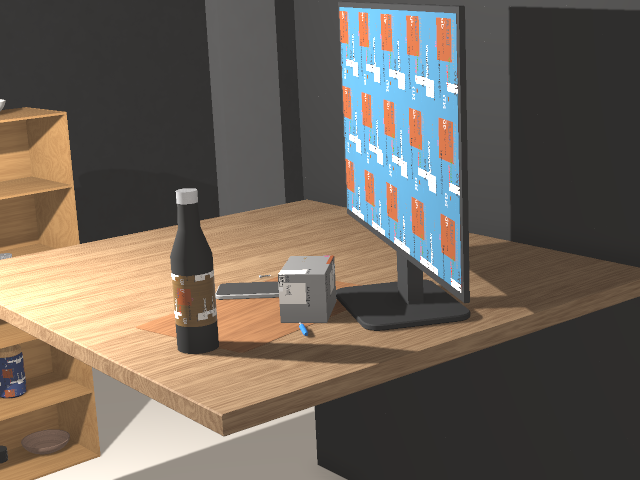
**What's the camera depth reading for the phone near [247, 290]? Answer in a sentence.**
The range from the camera to the phone near [247, 290] is 1.9 m.

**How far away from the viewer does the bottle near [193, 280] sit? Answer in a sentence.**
The distance from the camera to the bottle near [193, 280] comes out to 1.5 m.

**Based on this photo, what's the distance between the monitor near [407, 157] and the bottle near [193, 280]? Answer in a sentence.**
The straight-line distance between the monitor near [407, 157] and the bottle near [193, 280] is 0.4 m.

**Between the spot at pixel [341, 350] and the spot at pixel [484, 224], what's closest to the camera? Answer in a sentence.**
Comparing how far the spot at pixel [341, 350] and the spot at pixel [484, 224] are from the camera, the nearer is the spot at pixel [341, 350].

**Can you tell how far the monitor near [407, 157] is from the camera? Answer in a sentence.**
From the viewpoint of this photo, the monitor near [407, 157] is 1.6 m away.

